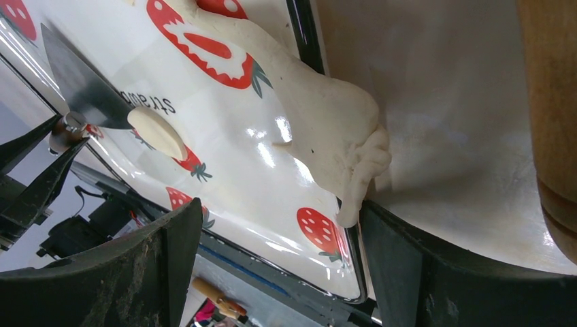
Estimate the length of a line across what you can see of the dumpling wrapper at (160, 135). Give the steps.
Real size ≈ 5.2 cm
Edge pixels: (132, 110), (185, 158)
Size in the image = √((185 − 132)² + (158 − 110)²) = 72 px
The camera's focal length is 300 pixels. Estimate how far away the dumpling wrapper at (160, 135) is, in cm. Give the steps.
Distance = focal length × real size / size in the image = 300 × 5.2 / 72 = 21.7 cm
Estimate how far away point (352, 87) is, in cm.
8.4
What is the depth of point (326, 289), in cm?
23.7
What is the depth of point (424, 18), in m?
0.08
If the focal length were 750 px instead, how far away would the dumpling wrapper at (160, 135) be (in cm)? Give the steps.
Distance = focal length × real size / size in the image = 750 × 5.2 / 72 = 54.2 cm
